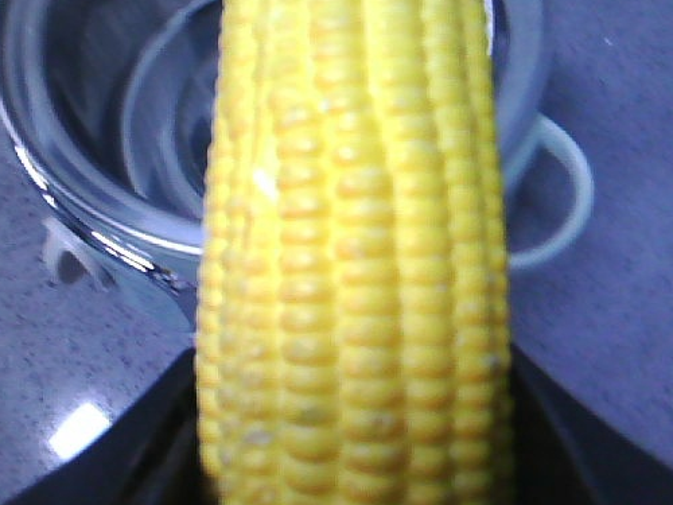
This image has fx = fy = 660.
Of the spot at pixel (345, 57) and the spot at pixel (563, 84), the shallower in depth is the spot at pixel (345, 57).
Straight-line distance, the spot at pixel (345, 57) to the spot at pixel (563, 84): 370 mm.
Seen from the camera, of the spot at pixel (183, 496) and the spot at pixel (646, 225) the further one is the spot at pixel (646, 225).
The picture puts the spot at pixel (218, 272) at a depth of 92 mm.
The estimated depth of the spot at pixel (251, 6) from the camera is 94 mm.
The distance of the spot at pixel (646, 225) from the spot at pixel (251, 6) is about 344 mm.
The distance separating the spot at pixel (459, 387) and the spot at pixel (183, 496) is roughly 36 mm.
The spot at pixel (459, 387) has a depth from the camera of 87 mm.
